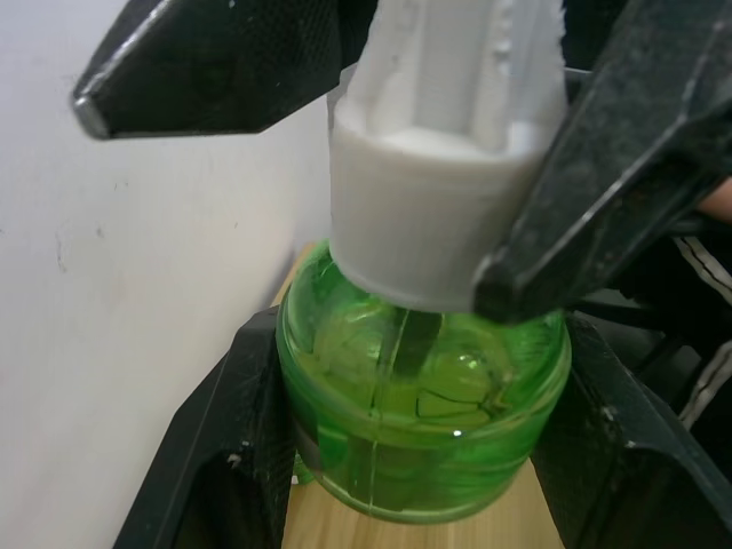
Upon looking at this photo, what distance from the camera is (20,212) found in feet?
0.72

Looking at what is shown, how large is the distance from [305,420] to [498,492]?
0.104 feet

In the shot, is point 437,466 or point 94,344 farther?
point 94,344

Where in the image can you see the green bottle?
(424, 395)

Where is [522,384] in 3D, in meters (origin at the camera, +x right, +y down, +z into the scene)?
(0.021, 0.015, 0.061)

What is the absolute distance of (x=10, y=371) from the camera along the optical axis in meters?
0.22

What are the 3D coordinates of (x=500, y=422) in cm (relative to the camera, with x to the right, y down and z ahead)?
(1.8, 2.0, 5.9)

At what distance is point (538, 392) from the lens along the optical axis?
6.1cm

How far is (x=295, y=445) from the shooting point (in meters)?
0.07

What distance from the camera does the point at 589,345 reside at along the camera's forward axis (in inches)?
2.72

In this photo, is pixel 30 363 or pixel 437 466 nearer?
pixel 437 466

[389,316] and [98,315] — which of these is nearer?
[389,316]

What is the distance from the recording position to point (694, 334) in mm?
797

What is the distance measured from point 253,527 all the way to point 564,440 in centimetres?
4.6

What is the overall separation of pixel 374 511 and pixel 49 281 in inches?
9.64

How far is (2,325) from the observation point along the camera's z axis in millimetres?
212

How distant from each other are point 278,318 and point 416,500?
33 mm

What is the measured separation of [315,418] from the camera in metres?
0.06
